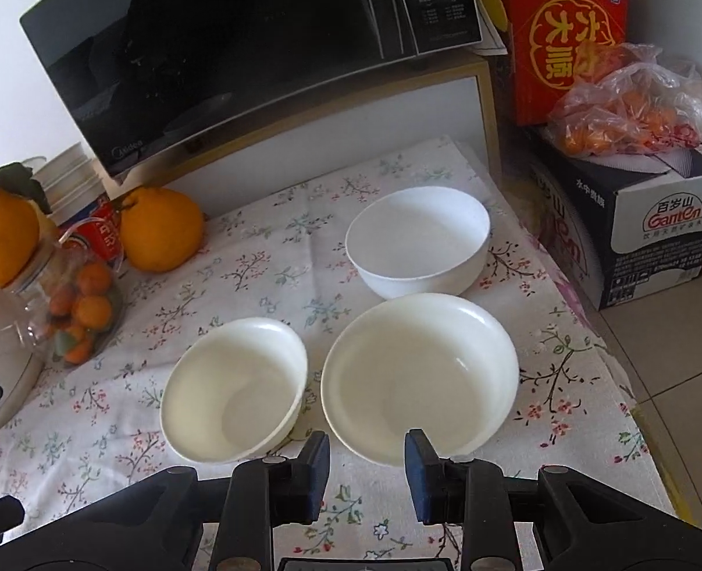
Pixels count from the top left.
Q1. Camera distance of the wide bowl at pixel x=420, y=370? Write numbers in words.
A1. twenty-eight centimetres

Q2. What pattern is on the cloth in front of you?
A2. Small flowers and leafy sprigs

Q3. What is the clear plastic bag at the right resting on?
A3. The clear plastic bag is resting on a dark and white cardboard box.

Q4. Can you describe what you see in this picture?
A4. Three empty whitish bowls sit on a flower-patterned cloth in front of your gripper, with a black microwave behind them, orange fruit to the left, and boxes and a plastic bag to the right.

